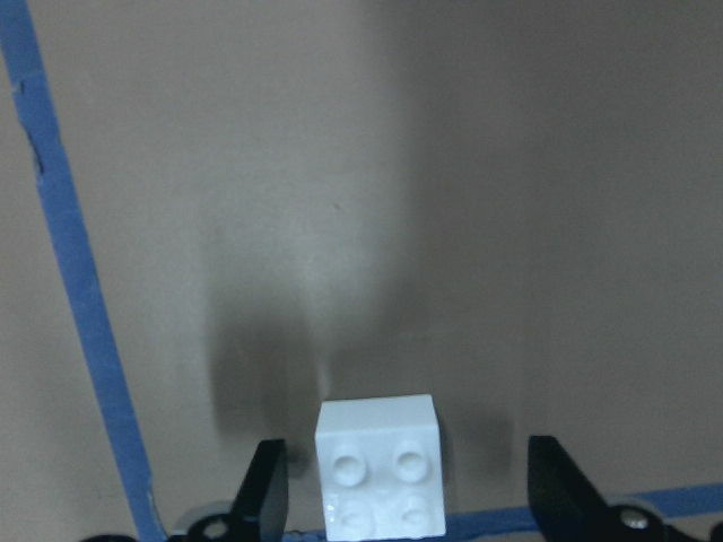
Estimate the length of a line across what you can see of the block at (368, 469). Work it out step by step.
True span ≈ 3.3 cm
Edge pixels: (320, 473), (439, 465)
Span in pixels = √((439 - 320)² + (473 - 465)²) = 119 px
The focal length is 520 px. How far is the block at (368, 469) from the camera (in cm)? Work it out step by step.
Distance from the camera = focal length × true span / span in pixels = 520 × 3.3 / 119 = 14.4 cm
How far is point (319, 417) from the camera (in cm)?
15.0
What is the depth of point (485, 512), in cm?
16.3
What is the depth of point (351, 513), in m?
0.144
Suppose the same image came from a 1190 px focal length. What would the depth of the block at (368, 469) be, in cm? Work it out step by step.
Distance from the camera = focal length × true span / span in pixels = 1190 × 3.3 / 119 = 33.0 cm
